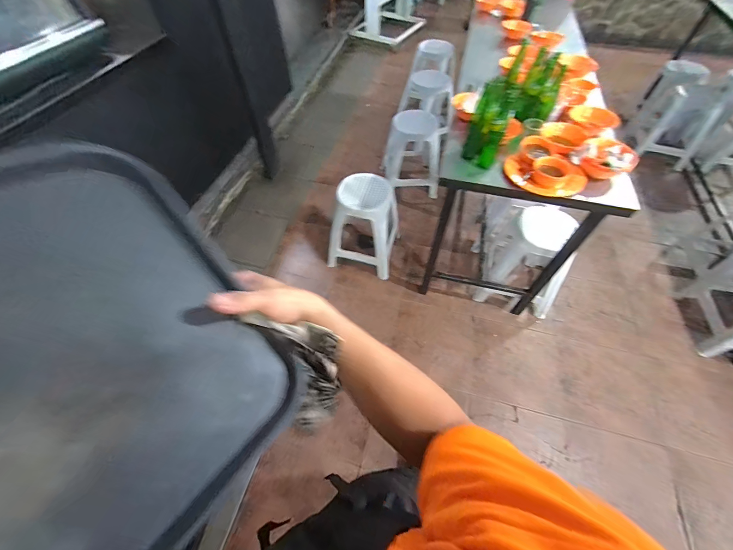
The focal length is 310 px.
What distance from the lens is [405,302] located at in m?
1.684

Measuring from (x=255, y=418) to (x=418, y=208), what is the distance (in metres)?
2.118

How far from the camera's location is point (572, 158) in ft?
3.541

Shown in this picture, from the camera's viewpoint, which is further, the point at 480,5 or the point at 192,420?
the point at 480,5

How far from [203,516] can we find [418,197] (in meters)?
2.211

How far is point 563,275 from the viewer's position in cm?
141.0

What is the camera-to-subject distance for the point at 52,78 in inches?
49.27

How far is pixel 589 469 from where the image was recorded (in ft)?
4.088

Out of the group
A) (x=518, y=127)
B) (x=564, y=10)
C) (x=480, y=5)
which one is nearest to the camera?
(x=518, y=127)

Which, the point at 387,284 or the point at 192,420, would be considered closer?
the point at 192,420

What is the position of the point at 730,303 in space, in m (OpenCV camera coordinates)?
(1.967, 0.155, 1.664)

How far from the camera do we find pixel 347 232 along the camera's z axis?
196.1 centimetres

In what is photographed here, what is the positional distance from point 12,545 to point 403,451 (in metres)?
0.324

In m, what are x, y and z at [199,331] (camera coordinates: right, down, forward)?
(-0.176, 0.059, 0.325)

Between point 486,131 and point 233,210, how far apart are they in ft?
5.682

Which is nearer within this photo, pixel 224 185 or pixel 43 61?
pixel 43 61

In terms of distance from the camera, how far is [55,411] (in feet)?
0.800

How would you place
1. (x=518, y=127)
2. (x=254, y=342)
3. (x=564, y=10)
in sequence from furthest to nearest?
(x=564, y=10)
(x=518, y=127)
(x=254, y=342)

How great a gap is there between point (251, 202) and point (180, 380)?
2.083 metres

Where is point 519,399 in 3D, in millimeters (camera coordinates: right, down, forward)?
(694, 563, 1397)

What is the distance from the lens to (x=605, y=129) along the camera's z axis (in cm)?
113.5

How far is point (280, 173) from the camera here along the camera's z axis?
2249 millimetres

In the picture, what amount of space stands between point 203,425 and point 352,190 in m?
1.338
